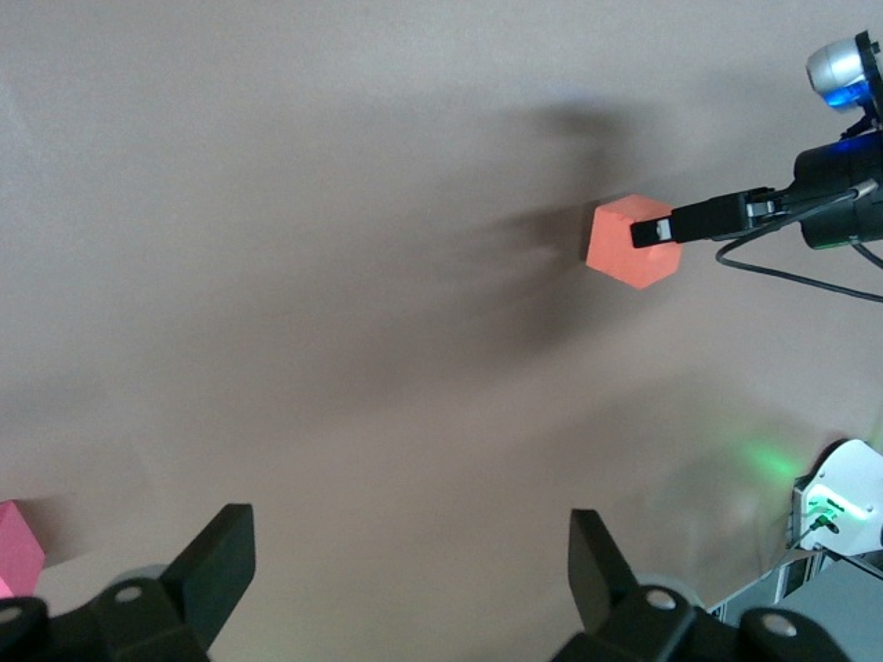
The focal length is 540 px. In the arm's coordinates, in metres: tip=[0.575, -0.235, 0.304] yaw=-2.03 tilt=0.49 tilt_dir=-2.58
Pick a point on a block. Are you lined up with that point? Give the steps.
Block: pixel (639, 268)
Spot straight below the gripper: (274, 301)
Offset right in the picture ≈ 0.307 m
Offset up in the picture ≈ 0.011 m
Picture right, in the arm's axes = (cos(yaw), sin(yaw)) = (cos(-2.03), sin(-2.03)) = (-0.443, -0.896)
Picture up, in the arm's axes = (-sin(yaw), cos(yaw)) = (0.896, -0.443)
Move = offset right · picture right + offset up · picture up = 0.307 · (-0.443, -0.896) + 0.011 · (0.896, -0.443) = (-0.126, -0.280) m
Goal = tip + move = (0.575, -0.235) + (-0.126, -0.280) = (0.449, -0.515) m
Distance to move = √((-0.126)² + (-0.280)²) = 0.307 m
Lined up (within 0.02 m)? 0.307 ≥ 0.02, so no
